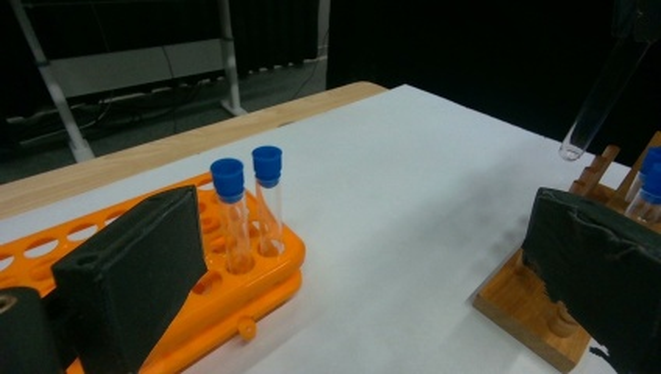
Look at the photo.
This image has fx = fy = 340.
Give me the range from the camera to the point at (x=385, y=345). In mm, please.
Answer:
Around 223 mm.
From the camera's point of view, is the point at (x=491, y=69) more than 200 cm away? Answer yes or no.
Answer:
No.
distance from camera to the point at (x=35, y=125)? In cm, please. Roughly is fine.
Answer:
Around 167 cm.
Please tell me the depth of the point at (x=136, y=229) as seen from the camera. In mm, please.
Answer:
Around 65 mm.
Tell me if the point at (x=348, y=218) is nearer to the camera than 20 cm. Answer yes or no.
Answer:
No.
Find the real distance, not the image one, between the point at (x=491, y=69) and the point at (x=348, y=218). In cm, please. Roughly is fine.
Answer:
Around 82 cm.
